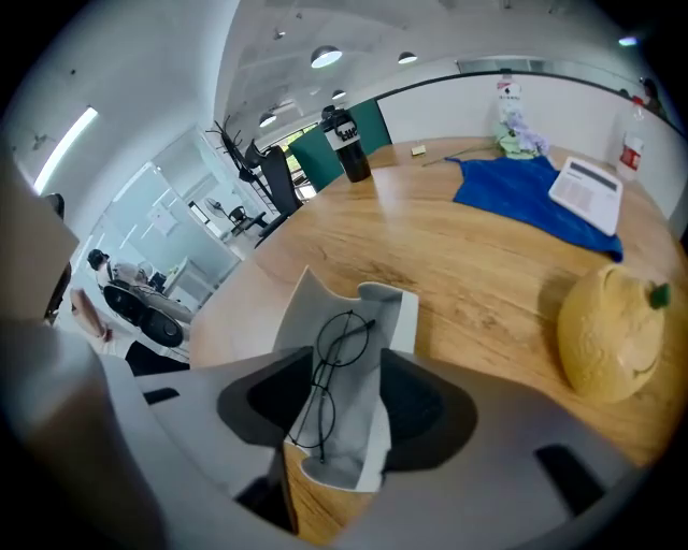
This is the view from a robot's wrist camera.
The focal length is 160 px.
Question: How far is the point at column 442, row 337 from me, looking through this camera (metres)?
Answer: Approx. 0.116m

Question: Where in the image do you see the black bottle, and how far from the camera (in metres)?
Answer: column 348, row 145, 0.336m

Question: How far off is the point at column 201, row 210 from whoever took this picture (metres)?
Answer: Approx. 3.123m

